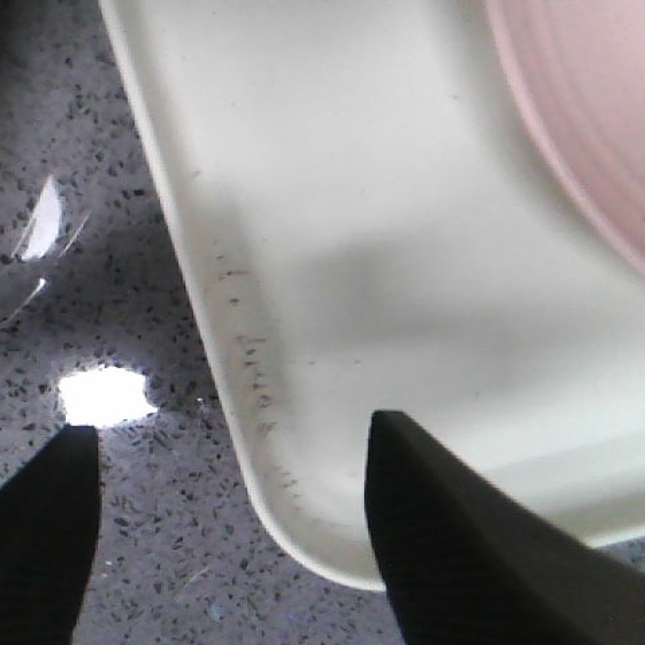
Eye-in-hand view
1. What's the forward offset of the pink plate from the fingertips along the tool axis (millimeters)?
The fingertips would draw even with the pink plate after a forward move of 56 mm.
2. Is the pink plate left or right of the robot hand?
The pink plate is positioned to the gripper's right.
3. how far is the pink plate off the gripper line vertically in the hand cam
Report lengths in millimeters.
Viewed through the wrist-mounted camera, the pink plate is displaced vertically from the gripper's boresight by 65 mm up.
